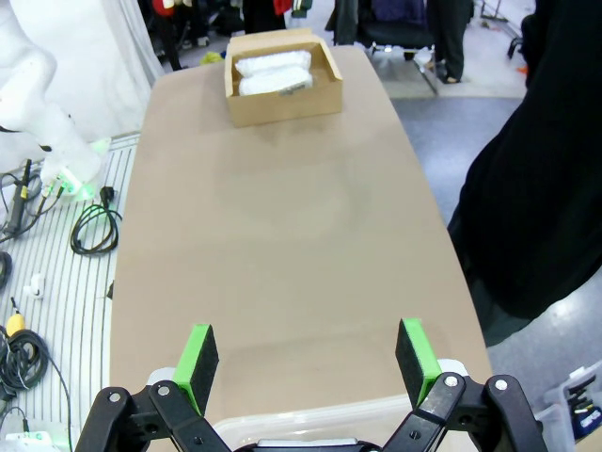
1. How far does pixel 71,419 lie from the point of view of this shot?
53.3 centimetres
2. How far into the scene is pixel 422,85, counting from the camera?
221.0 centimetres
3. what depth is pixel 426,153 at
185.9 centimetres
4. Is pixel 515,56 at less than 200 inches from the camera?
yes
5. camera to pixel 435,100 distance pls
211.6 centimetres
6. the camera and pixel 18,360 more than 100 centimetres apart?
no
